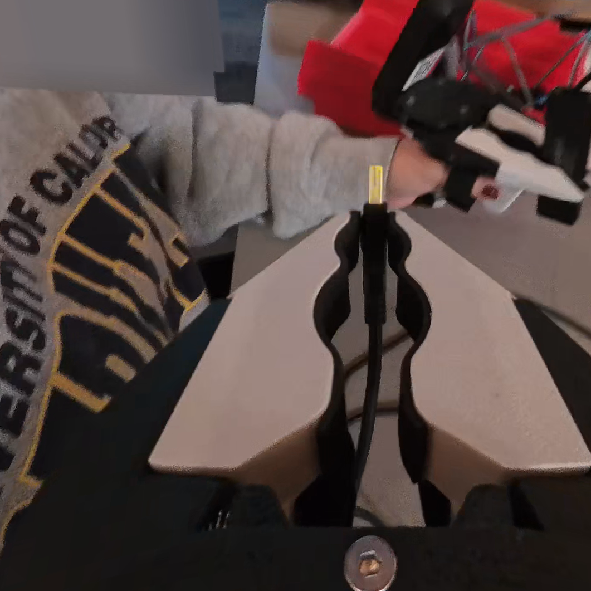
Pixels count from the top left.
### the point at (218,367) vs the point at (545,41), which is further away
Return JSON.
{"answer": "point at (545,41)"}

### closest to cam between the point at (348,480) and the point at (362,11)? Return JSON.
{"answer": "point at (348,480)"}

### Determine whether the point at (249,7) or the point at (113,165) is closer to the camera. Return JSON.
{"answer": "point at (113,165)"}

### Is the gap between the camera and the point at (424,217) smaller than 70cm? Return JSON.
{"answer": true}

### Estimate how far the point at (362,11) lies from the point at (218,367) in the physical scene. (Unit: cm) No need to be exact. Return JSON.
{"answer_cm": 64}

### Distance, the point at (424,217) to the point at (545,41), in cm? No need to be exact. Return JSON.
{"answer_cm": 30}

